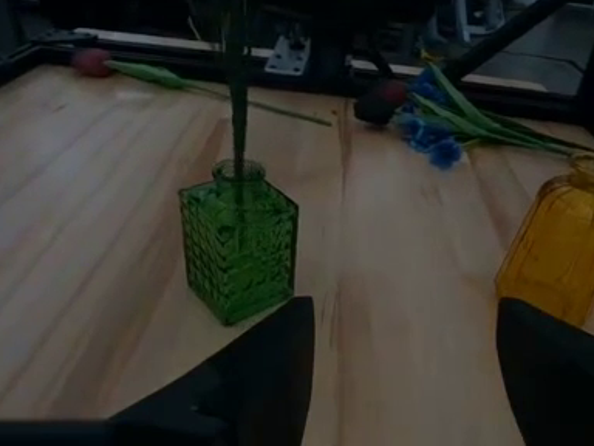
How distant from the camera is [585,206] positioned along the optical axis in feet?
0.912

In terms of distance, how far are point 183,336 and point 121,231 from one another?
12.2cm

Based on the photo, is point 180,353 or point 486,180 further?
point 486,180

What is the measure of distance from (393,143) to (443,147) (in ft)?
0.200

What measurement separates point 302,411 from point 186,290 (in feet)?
0.836

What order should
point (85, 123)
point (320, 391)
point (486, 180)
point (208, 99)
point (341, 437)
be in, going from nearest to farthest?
point (341, 437) < point (320, 391) < point (486, 180) < point (85, 123) < point (208, 99)

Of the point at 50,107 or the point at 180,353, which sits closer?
the point at 180,353

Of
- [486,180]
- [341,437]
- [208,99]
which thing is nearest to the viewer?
[341,437]

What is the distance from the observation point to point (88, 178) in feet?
1.474

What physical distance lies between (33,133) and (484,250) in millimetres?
432

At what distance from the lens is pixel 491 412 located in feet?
0.854

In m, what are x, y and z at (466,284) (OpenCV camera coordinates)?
(0.123, 0.045, 0.351)

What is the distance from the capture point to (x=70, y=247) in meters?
0.369

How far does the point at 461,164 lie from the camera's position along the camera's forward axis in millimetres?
520

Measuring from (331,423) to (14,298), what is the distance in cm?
20.7

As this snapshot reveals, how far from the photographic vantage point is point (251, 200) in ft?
0.929

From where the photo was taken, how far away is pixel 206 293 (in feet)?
1.033

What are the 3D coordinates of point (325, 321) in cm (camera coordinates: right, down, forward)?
(1.9, 6.2, 31.6)

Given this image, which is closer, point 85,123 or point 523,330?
point 523,330

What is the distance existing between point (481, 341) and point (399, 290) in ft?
0.217

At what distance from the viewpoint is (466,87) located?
0.680 metres

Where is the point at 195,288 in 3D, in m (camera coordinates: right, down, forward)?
(-0.063, 0.042, 0.327)

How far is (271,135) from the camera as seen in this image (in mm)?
549
